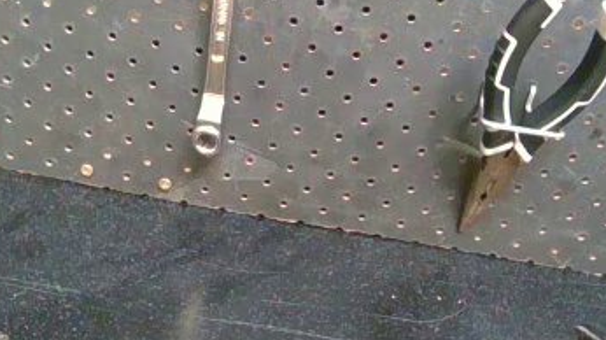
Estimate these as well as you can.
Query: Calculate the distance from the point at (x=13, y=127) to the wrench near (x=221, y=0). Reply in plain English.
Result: The straight-line distance between the point at (x=13, y=127) and the wrench near (x=221, y=0) is 6.4 in.
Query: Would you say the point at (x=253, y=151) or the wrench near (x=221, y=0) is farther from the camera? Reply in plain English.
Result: Between the point at (x=253, y=151) and the wrench near (x=221, y=0), the greater distance from the camera belongs to the point at (x=253, y=151).
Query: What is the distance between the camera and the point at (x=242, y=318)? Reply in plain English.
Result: The estimated depth of the point at (x=242, y=318) from the camera is 11.9 in.
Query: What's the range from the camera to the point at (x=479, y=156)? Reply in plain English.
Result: Relative to the camera, the point at (x=479, y=156) sits at a depth of 13.9 in.
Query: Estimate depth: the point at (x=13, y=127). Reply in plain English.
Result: The depth at the point at (x=13, y=127) is 14.0 in.
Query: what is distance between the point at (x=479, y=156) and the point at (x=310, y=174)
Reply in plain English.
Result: A string stretched from the point at (x=479, y=156) to the point at (x=310, y=174) would measure 4.1 in.
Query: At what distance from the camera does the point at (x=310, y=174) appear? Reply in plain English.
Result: The distance from the camera to the point at (x=310, y=174) is 14.2 in.
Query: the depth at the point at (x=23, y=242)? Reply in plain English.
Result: Along the camera's viewing axis, the point at (x=23, y=242) is 12.5 in out.
